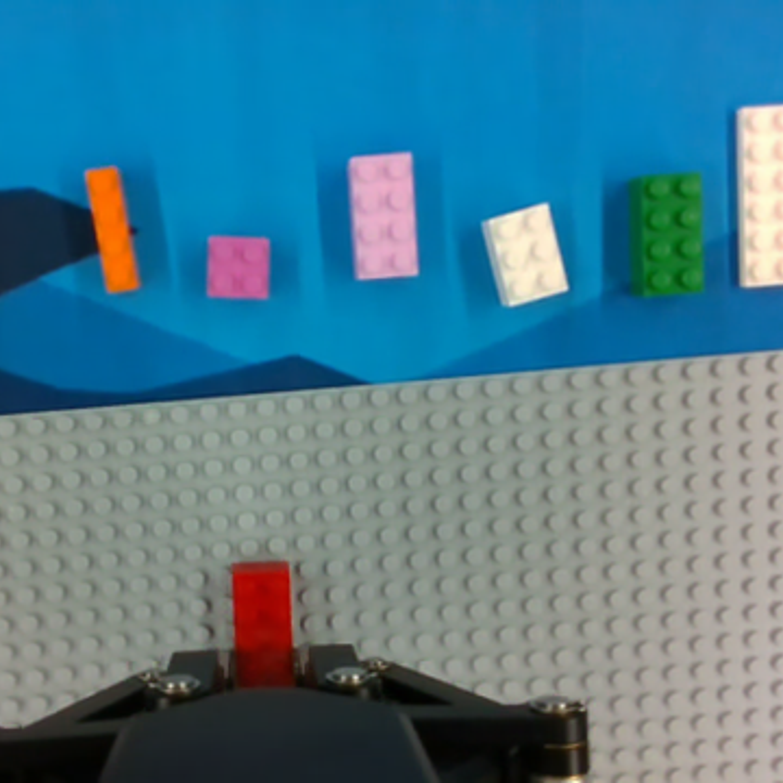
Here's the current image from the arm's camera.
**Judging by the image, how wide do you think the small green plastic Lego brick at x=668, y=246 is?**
1.8 centimeters

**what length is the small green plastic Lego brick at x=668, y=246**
3.2 centimeters

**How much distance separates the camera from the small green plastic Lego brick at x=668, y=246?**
26.4 centimeters

